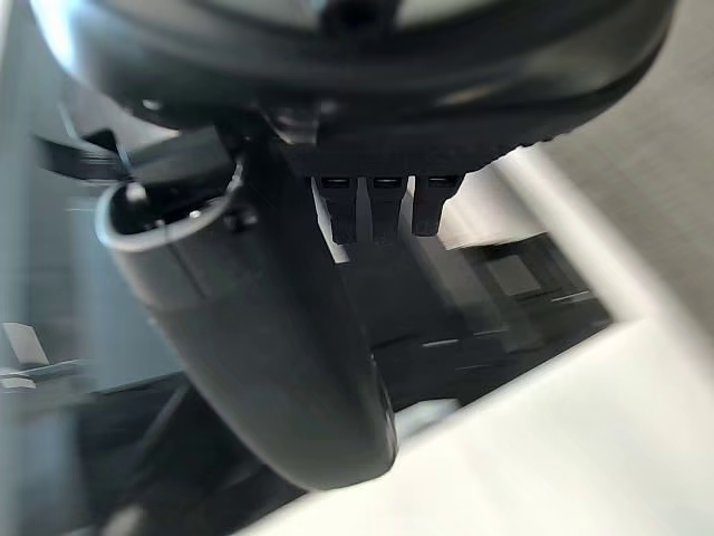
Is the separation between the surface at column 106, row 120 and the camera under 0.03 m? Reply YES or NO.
NO
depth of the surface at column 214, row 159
0.051 m
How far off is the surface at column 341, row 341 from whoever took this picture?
0.070 m
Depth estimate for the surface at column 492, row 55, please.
0.044 m
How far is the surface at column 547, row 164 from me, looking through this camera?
0.647 m
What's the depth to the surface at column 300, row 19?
0.040 m
